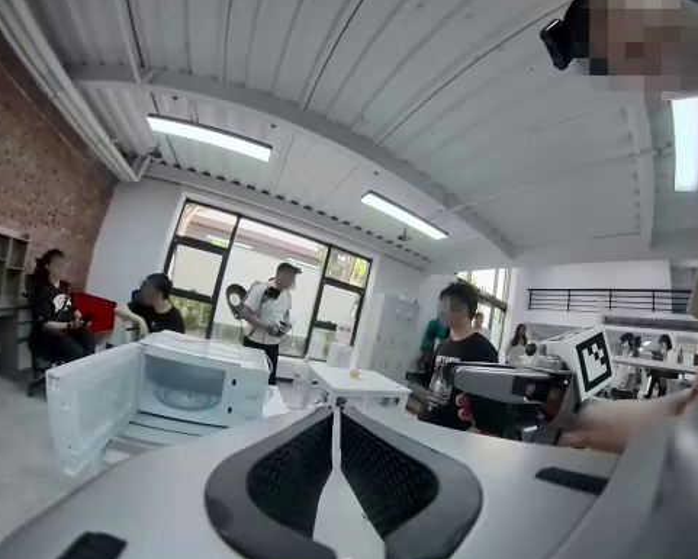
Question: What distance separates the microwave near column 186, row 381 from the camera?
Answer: 0.72m.

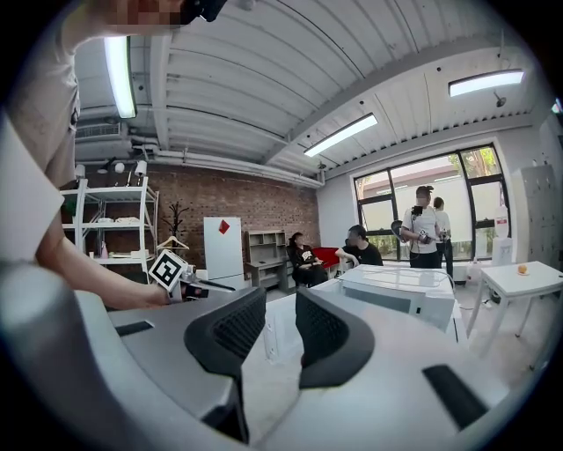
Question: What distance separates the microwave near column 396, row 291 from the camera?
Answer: 0.35m.

